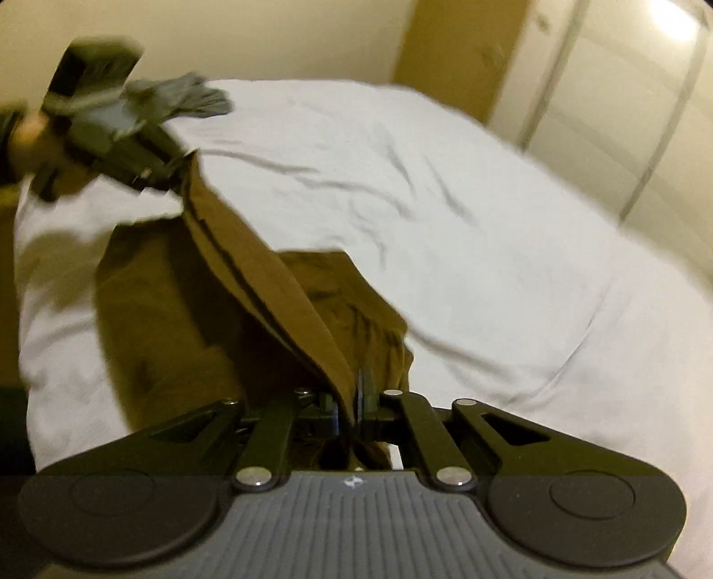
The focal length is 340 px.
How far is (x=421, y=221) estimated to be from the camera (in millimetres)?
553

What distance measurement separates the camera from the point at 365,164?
0.65 meters

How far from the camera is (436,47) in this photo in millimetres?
2239

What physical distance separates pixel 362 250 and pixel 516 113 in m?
2.45

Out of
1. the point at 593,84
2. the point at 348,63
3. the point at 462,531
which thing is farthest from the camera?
the point at 348,63

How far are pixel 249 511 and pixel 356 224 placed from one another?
481mm

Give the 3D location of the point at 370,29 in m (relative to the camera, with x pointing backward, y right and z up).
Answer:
(-2.163, 0.106, 2.205)

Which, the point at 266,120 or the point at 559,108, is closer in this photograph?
the point at 266,120

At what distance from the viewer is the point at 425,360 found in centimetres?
34.6

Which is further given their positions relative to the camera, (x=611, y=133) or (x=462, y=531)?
(x=611, y=133)

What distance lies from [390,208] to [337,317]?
32.5 cm

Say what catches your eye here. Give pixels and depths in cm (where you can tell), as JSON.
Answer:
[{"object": "bed", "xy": [493, 248], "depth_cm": 54.4}, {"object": "wardrobe", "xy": [628, 99]}, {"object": "garment", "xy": [267, 284]}]

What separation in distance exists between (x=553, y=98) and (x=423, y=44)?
121.5 centimetres

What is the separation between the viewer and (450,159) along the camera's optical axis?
781 mm

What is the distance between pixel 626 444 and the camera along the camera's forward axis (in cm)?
26.0

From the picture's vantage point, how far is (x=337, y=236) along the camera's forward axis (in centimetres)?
47.3

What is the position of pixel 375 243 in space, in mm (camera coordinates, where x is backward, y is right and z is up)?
(-485, 28, 67)

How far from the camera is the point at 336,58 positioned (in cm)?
220.4
